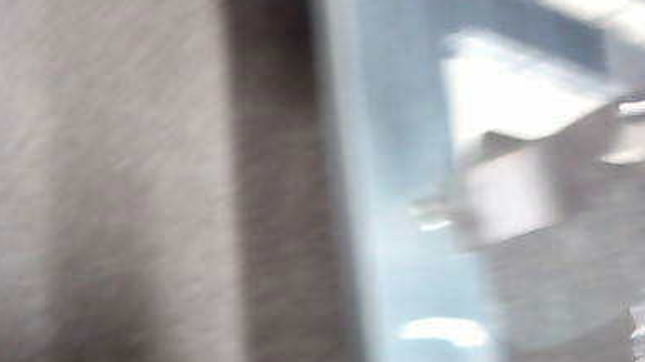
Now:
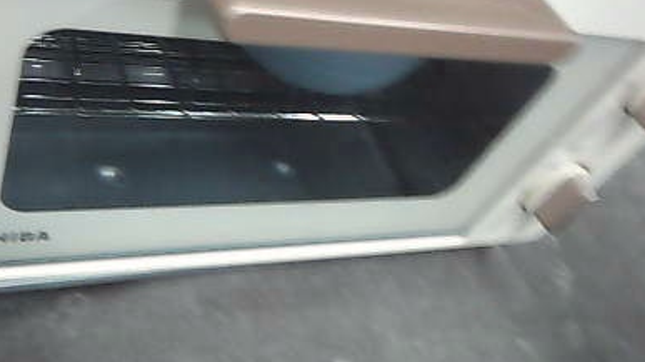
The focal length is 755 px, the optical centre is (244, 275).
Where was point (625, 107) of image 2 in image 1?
out of view
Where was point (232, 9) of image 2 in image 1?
out of view
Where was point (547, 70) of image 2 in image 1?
out of view
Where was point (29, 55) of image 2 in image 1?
out of view
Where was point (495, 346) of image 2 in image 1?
out of view
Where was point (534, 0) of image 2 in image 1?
out of view
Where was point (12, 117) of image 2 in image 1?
out of view
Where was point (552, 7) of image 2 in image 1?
out of view
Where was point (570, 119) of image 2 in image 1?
out of view
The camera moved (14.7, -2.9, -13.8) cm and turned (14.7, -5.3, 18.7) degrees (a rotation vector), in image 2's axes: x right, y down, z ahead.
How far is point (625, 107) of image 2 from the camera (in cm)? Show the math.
Match in image 1: out of view, so can't triangulate
Depth by eye: about 35.8 cm
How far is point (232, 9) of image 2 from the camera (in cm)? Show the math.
Match in image 1: out of view, so can't triangulate
Depth by eye: about 20.3 cm
